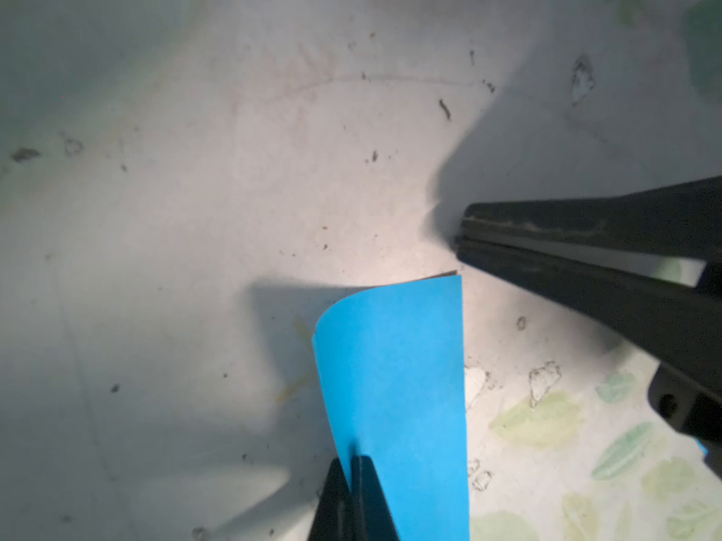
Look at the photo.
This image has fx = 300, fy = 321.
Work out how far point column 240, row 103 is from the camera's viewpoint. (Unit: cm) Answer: approx. 7.2 centimetres
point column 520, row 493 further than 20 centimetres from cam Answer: nope
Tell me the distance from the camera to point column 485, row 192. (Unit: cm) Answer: approx. 9.4 centimetres
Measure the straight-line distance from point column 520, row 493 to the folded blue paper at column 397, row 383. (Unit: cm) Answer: approx. 7.5 centimetres
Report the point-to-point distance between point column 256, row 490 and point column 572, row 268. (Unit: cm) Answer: approx. 10.2 centimetres
